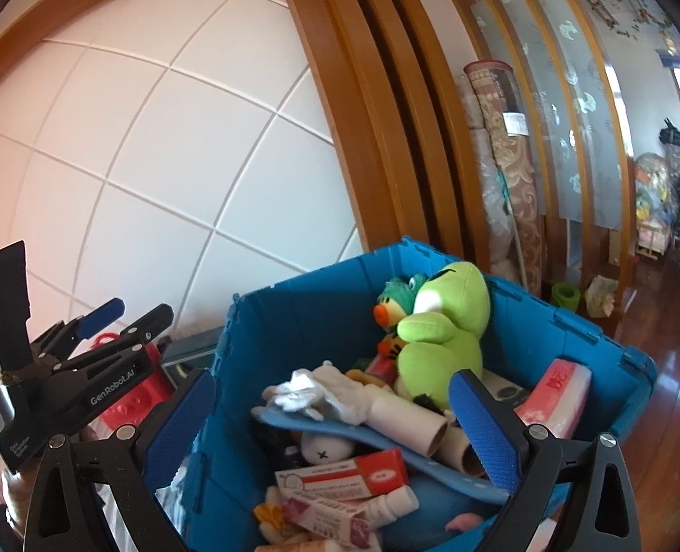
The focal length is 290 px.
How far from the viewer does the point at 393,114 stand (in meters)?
0.756

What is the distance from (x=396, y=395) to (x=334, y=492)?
12.2 centimetres

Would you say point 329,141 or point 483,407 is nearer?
point 483,407

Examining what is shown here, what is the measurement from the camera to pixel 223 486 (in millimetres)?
188

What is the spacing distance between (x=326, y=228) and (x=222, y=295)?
0.404 metres

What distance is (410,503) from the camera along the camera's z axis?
0.166 metres

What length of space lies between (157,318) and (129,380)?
0.066m

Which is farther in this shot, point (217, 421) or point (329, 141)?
point (329, 141)

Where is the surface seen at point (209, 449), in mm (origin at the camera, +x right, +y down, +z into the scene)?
(-118, 158, 206)

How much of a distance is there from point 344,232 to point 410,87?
21.37 inches

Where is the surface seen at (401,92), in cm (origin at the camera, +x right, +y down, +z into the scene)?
(20.4, -59.6, 77.9)

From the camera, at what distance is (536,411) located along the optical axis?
16.9 cm

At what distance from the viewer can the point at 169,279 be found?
2.615ft

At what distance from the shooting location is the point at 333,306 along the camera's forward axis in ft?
2.058

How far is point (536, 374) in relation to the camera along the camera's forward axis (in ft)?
0.891

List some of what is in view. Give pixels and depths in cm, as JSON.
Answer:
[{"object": "white glove", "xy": [318, 393], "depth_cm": 26.1}, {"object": "pink tissue pack", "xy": [556, 402], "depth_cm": 16.9}, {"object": "blue crate", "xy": [226, 388], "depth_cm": 31.0}, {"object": "blue strip", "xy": [384, 440], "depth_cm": 25.0}, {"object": "red-and-white box", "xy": [343, 476], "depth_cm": 21.9}, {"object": "big green frog", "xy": [445, 332], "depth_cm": 29.7}]

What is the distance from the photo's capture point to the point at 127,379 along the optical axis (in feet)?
0.400
